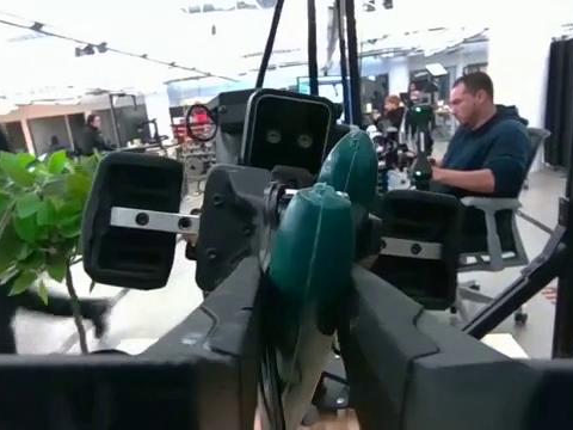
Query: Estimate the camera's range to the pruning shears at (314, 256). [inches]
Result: 3.3 inches.
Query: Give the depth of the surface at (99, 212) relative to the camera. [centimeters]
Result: 17.3 centimeters.
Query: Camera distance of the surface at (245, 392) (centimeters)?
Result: 6.9 centimeters.
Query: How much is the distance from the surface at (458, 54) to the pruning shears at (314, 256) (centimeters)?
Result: 537.4 centimeters.
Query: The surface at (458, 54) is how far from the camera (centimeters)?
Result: 468.0 centimeters.
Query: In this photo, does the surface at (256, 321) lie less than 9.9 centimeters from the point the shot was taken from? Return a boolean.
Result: True
